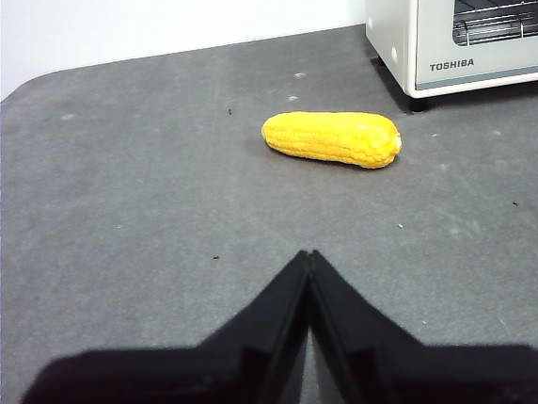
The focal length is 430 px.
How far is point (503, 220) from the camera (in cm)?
29.3
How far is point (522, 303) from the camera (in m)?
0.24
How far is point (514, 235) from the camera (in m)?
0.28
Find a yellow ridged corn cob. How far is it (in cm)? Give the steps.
Location: (362, 139)
Endpoints: (328, 160), (334, 113)
Span in pixels = √((334 − 328)² + (160 − 113)²) = 47 px
True span ≈ 4.0 cm
Depth = focal length × true span ÷ span in pixels = 430 × 4.0 ÷ 47 = 36.6 cm
